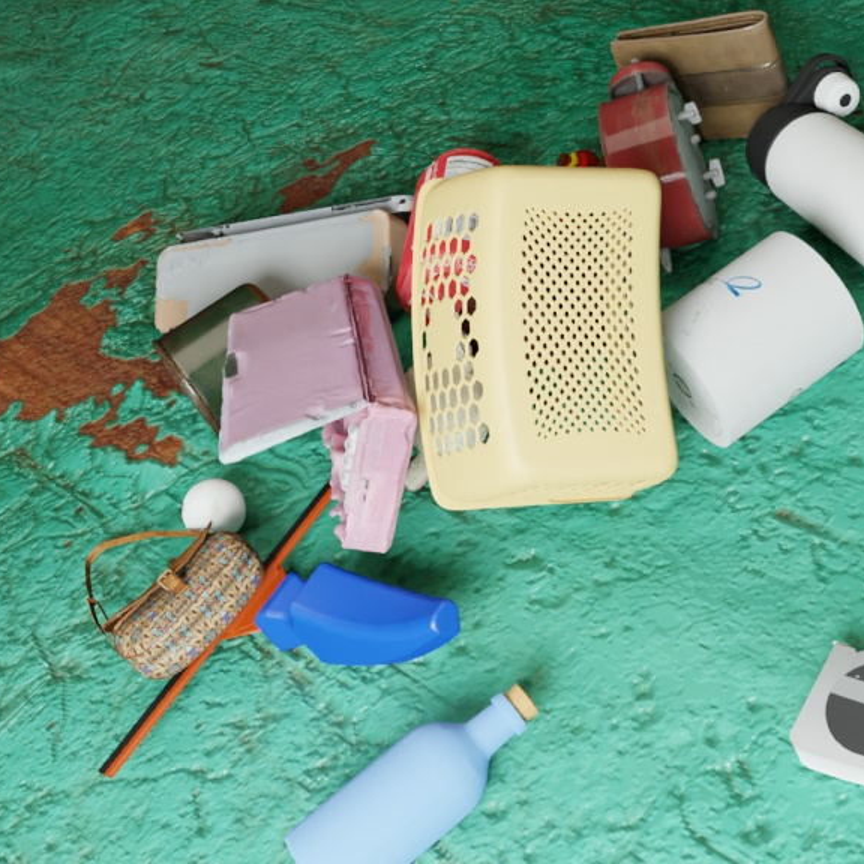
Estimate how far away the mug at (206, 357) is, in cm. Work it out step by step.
Endpoints: (170, 372), (270, 300)
Actual size ≈ 8.7 cm
Size in pixels = √((270 − 170)² + (372 − 300)²) = 123 px
Focal length ≈ 1380 px
Distance from the camera = focal length × actual size ÷ size in pixels = 1380 × 8.7 ÷ 123 = 97.6 cm
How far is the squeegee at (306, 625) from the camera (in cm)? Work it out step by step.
Endpoints: (329, 488), (100, 774)
Actual size ≈ 20.2 cm
Size in pixels = √((329 − 100)² + (774 − 488)²) = 366 px
Distance from the camera = focal length × actual size ÷ size in pixels = 1380 × 20.2 ÷ 366 = 76.2 cm
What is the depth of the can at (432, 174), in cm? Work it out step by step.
Endpoints: (485, 151), (397, 296)
Actual size ≈ 12.1 cm
Size in pixels = √((485 − 397)² + (296 − 151)²) = 170 px
Distance from the camera = focal length × actual size ÷ size in pixels = 1380 × 12.1 ÷ 170 = 98.2 cm
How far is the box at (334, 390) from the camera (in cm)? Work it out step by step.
Endpoints: (350, 274), (350, 549)
Actual size ≈ 16.5 cm
Size in pixels = 549 − 274 = 275 px
Distance from the camera = focal length × actual size ÷ size in pixels = 1380 × 16.5 ÷ 275 = 82.8 cm
